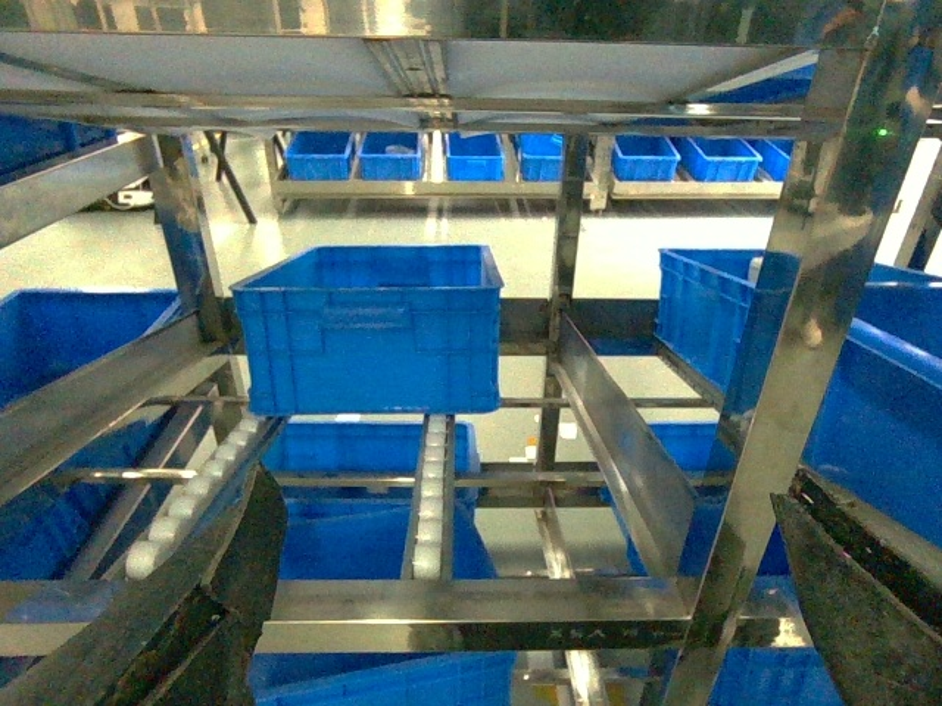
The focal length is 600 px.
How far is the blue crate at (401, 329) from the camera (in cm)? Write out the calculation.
Physical span ≈ 29.9 cm
Endpoints: (245, 332), (498, 328)
Span in the image = √((498 − 245)² + (332 − 328)²) = 253 px
Depth = focal length × physical span / span in the image = 600 × 29.9 / 253 = 70.9 cm
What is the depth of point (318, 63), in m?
0.35
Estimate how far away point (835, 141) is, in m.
0.27
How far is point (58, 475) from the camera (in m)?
0.67
